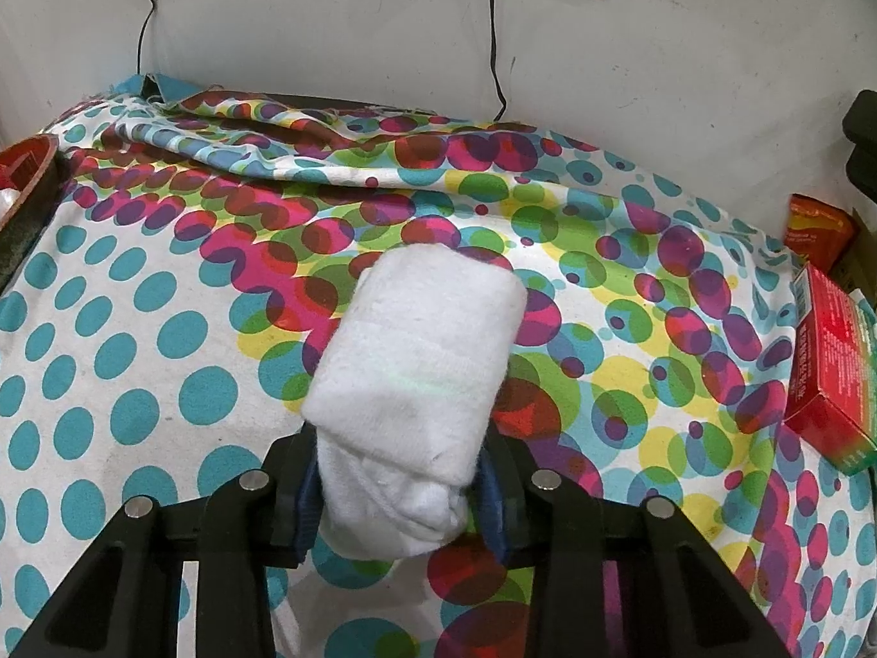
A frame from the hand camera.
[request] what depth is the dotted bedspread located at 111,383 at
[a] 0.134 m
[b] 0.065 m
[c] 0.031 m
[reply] [a] 0.134 m
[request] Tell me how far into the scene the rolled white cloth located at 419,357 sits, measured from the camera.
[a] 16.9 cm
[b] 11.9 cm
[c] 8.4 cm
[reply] [c] 8.4 cm
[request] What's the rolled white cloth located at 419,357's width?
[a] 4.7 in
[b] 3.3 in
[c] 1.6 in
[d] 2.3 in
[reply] [c] 1.6 in
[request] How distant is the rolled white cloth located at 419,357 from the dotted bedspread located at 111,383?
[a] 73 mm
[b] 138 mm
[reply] [b] 138 mm
